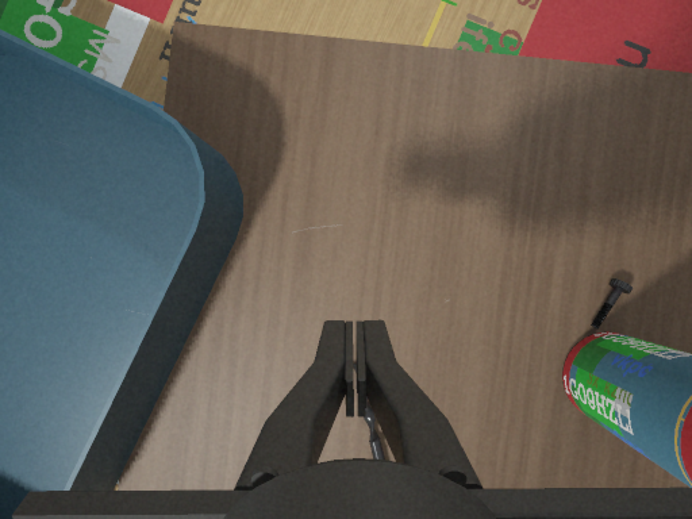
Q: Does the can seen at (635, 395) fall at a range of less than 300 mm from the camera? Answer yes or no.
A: Yes.
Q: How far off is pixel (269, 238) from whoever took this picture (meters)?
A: About 0.267 m.
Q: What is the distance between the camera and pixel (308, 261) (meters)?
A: About 0.266 m.
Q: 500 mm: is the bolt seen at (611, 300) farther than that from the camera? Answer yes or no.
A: No.
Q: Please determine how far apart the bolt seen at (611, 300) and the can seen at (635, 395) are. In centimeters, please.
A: About 7.7 cm.
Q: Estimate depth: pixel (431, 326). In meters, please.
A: About 0.263 m.
